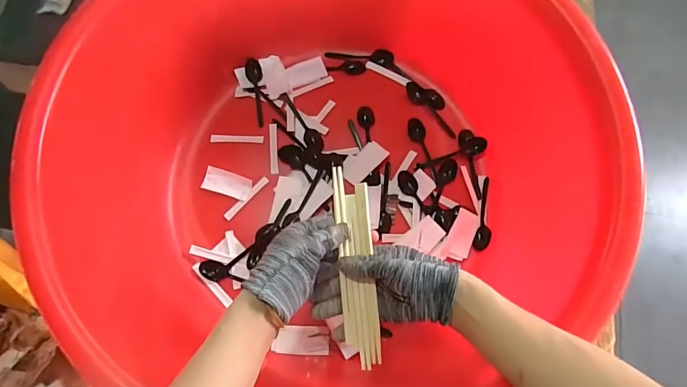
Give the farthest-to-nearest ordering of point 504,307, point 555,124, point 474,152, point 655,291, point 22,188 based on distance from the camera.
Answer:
point 655,291
point 474,152
point 555,124
point 22,188
point 504,307

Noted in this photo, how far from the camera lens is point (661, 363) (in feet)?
4.179

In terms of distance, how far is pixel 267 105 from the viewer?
676mm

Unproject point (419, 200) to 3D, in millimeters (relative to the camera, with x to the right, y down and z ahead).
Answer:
(122, 12, 623)

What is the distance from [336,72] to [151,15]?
0.999 ft

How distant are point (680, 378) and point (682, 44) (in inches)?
54.80

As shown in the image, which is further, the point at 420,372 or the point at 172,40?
the point at 172,40

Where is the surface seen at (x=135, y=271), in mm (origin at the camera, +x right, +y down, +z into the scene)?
(-314, 118, 586)

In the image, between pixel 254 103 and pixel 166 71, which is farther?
pixel 254 103

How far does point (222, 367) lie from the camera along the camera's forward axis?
32.6cm

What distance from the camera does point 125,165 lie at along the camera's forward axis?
575 millimetres

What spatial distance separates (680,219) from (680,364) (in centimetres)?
48.0

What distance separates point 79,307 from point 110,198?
0.503ft

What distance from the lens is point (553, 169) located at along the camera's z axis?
1.692 feet

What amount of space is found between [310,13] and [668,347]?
4.972 feet

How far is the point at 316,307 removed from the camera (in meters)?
0.575

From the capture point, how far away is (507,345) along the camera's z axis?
34.0 cm

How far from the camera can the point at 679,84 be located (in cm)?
171.1

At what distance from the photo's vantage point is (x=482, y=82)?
24.26 inches

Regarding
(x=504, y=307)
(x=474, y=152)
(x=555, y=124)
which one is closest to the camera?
(x=504, y=307)

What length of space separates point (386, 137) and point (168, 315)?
45.2 centimetres

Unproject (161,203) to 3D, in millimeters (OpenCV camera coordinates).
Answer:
(-294, 16, 626)

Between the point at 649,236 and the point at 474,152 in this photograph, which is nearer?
the point at 474,152
